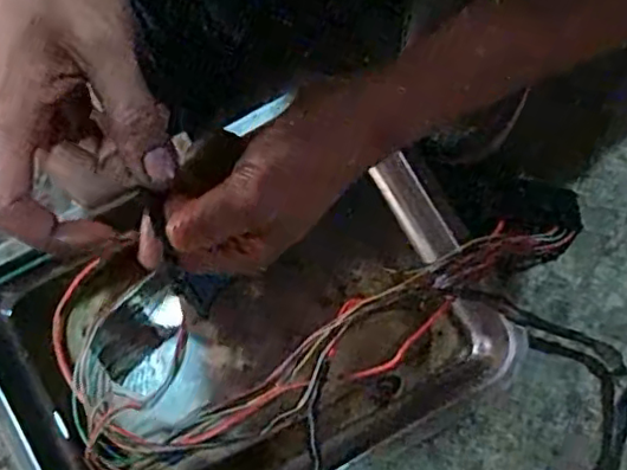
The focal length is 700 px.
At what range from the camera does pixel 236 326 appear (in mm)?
529

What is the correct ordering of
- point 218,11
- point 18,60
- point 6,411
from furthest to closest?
point 218,11 > point 6,411 > point 18,60

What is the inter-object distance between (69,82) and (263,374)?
282 mm

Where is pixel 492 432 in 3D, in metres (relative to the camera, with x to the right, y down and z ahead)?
(0.135, 0.150, 0.529)

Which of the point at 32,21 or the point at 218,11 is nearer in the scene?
the point at 32,21

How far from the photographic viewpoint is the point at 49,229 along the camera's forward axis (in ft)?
0.97

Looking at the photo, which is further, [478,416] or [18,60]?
[478,416]

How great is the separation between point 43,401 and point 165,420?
0.302ft

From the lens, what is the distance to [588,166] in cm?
57.8

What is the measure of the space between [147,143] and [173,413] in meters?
0.27

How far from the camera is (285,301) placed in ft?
1.75

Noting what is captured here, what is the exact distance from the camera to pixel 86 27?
11.49 inches

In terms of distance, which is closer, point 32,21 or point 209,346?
point 32,21

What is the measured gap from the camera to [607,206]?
57.3cm

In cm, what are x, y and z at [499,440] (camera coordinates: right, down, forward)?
(14.0, 15.6, 52.8)

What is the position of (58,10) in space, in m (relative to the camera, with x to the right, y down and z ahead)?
(-0.106, -0.093, 0.290)

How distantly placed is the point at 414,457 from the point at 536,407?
101mm

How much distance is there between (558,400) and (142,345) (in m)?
0.32

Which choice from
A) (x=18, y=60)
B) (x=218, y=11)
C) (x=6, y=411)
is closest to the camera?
(x=18, y=60)

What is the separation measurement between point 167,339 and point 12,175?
0.26 meters

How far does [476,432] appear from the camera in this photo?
52.8cm

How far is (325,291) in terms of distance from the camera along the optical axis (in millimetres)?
532

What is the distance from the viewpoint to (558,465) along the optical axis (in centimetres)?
52.6
